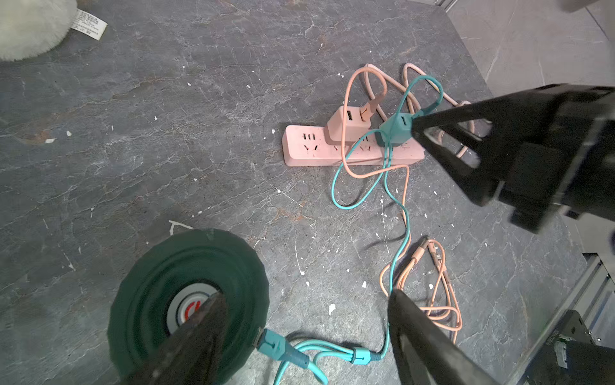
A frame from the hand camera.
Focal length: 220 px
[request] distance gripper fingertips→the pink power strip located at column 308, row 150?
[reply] About 7.7 in from the pink power strip located at column 308, row 150.
